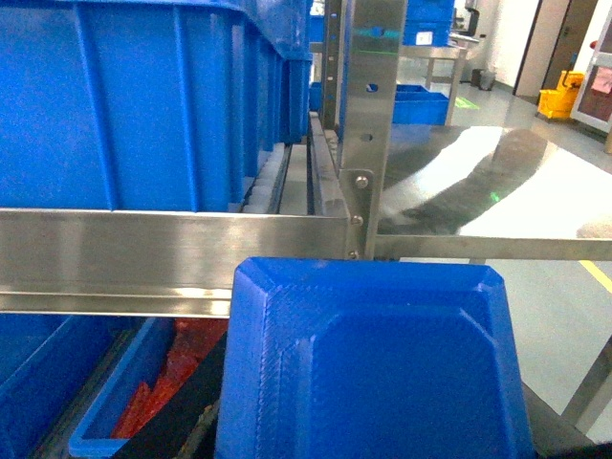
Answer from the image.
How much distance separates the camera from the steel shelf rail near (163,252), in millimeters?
313

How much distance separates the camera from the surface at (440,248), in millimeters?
568

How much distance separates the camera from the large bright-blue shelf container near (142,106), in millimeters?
277

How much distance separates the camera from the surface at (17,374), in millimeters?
671

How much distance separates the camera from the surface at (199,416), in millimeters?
65

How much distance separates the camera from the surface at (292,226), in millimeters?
310

